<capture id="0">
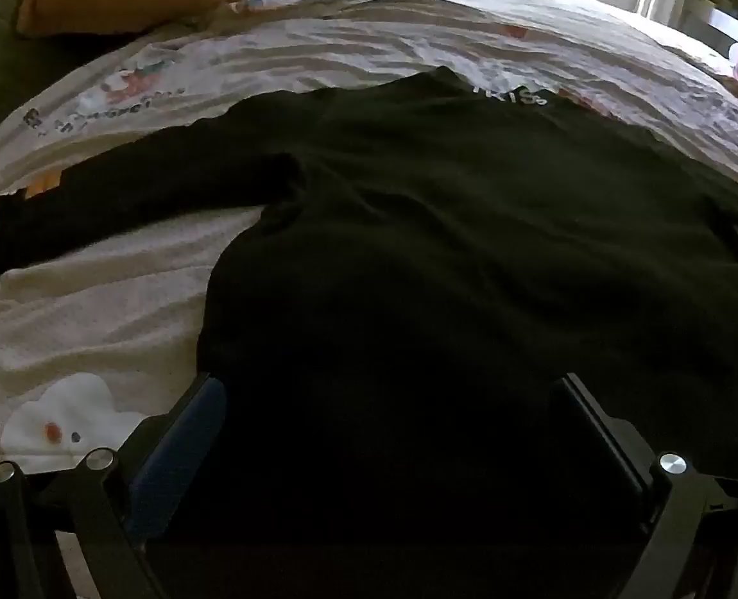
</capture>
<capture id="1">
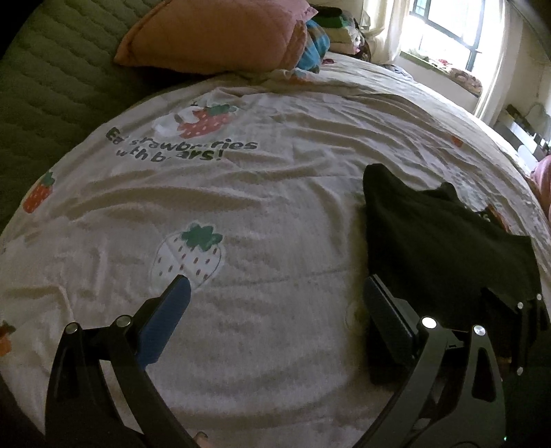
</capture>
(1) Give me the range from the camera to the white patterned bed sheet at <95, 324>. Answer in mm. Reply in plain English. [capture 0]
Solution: The distance from the camera to the white patterned bed sheet at <95, 324> is 179 millimetres.
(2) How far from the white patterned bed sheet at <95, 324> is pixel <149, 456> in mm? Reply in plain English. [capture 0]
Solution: Measured in 3D, the distance from pixel <149, 456> to the white patterned bed sheet at <95, 324> is 148 millimetres.
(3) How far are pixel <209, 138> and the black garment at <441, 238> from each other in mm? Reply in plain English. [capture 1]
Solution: Pixel <209, 138> and the black garment at <441, 238> are 318 millimetres apart.
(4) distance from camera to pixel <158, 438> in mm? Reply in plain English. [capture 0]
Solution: Along the camera's viewing axis, pixel <158, 438> is 78 millimetres out.
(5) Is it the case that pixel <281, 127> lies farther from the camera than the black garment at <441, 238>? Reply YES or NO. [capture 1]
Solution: YES
